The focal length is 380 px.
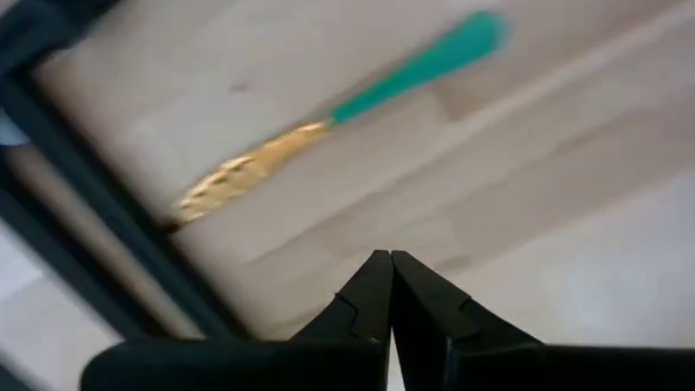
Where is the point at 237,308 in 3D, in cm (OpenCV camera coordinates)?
(-8.0, 8.3, 27.2)

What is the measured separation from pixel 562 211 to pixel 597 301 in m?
0.079

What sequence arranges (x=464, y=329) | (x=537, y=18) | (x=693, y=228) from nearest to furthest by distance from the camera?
(x=464, y=329) → (x=537, y=18) → (x=693, y=228)

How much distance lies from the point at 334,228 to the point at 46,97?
0.604 ft

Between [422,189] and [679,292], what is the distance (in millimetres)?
195

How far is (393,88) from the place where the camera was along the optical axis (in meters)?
0.211

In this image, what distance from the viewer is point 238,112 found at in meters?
0.219

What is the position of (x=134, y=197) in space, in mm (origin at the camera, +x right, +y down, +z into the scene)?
(-136, 2, 239)

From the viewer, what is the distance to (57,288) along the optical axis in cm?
27.0

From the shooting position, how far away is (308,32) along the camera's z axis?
203mm

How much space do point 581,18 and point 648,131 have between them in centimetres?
7.9

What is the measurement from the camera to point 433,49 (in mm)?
202

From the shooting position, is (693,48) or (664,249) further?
(664,249)

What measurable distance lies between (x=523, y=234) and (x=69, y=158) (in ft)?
0.918

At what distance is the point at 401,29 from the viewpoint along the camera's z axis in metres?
0.201

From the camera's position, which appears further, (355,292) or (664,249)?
(664,249)

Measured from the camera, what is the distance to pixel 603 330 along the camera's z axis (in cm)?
27.1

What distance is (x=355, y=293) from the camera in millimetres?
76

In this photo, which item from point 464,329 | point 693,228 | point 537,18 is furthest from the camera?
point 693,228

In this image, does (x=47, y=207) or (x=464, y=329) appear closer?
(x=464, y=329)

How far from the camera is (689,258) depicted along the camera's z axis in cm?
24.7

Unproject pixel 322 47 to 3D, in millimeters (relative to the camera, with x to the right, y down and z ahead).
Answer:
(-13, -80, 205)

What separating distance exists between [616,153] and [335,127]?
0.543ft
